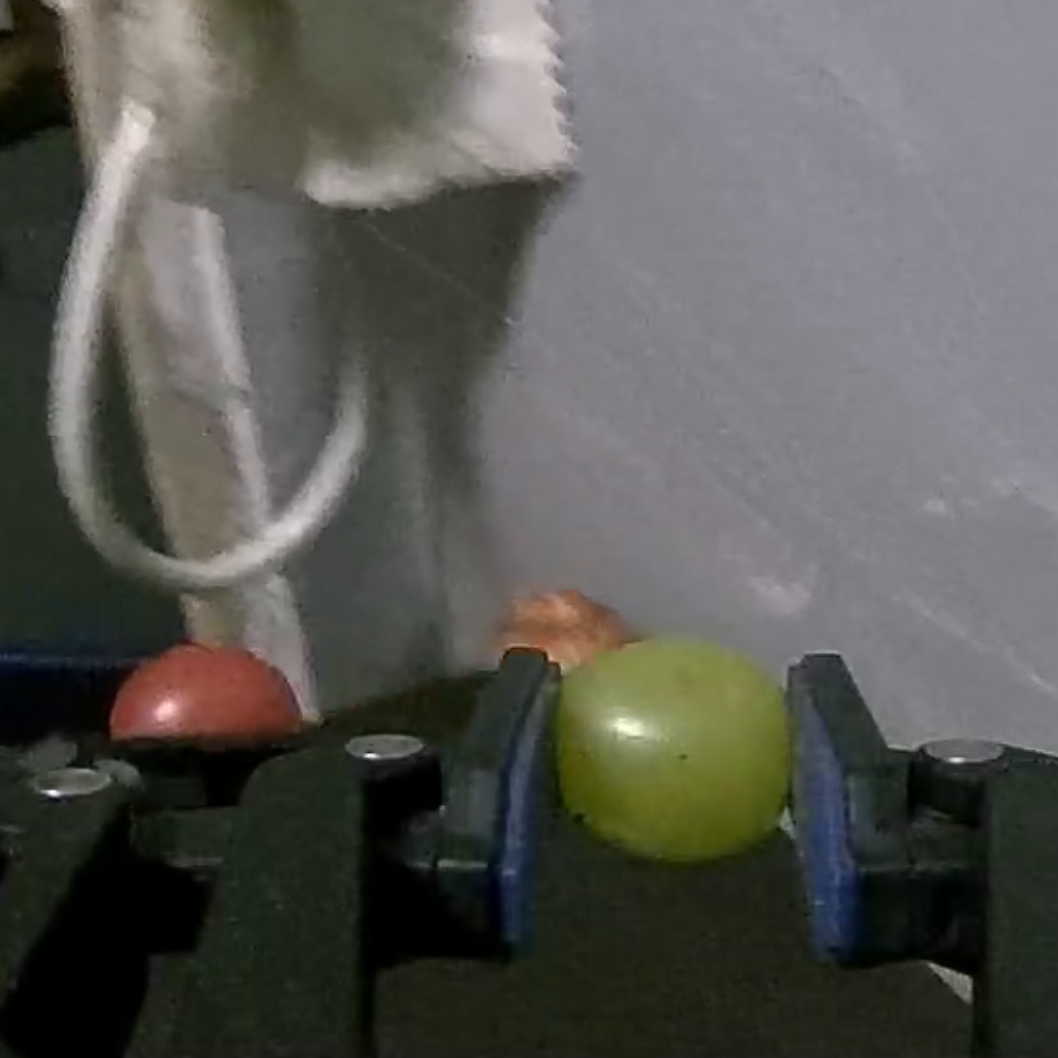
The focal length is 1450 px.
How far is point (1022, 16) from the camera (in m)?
0.33
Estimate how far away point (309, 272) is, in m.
0.80
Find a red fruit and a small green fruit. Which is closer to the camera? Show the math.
Red fruit: at (207, 696), depth ≈ 22.5 cm
Small green fruit: at (673, 748), depth ≈ 13.7 cm
Comparison: 13.7 < 22.5
Answer: small green fruit
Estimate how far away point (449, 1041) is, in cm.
43.8
